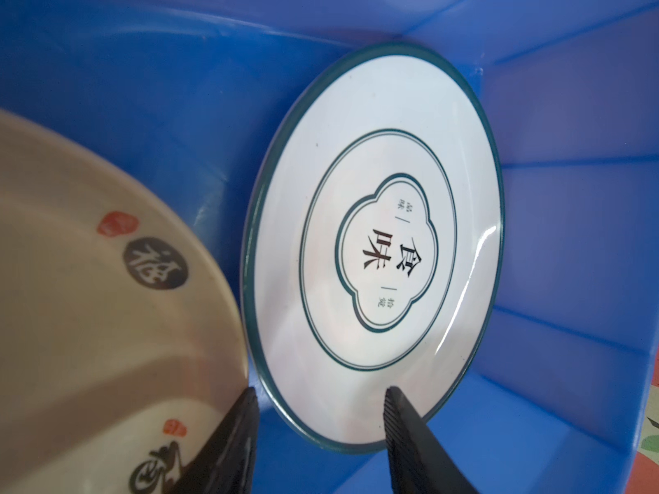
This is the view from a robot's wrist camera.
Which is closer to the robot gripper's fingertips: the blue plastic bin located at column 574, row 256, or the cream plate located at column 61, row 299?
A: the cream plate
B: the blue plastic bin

A

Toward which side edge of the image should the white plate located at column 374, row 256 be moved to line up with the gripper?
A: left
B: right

A

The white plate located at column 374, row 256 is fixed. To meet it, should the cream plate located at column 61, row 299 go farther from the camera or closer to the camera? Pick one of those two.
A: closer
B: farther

B

